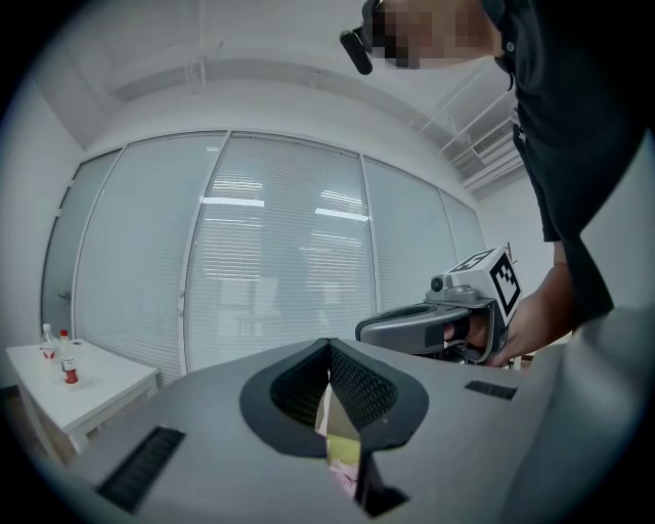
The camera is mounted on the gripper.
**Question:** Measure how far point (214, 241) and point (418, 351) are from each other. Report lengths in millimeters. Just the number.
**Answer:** 937

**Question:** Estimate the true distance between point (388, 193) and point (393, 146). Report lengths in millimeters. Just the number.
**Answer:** 778

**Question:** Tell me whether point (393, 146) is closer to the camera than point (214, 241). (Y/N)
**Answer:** N

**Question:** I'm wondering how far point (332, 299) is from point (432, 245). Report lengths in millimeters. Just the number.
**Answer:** 1049

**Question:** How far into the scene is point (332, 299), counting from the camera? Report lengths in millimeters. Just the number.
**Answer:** 857

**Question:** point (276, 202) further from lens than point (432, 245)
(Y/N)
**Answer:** N

